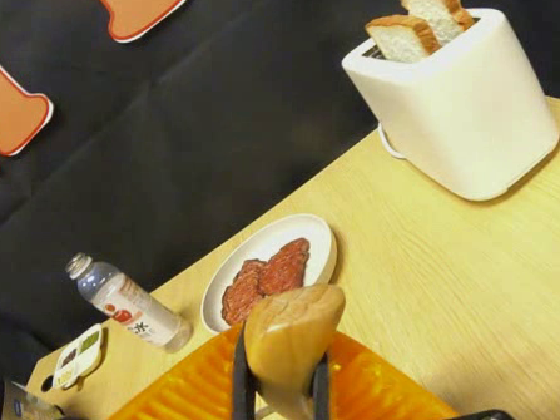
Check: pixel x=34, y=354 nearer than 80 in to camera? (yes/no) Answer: yes
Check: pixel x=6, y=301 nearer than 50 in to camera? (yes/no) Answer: yes
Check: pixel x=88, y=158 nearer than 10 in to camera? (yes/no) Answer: no
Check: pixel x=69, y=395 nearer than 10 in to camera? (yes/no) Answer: no
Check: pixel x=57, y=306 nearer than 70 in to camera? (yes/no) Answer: yes
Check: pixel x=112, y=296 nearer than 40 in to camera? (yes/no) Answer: yes
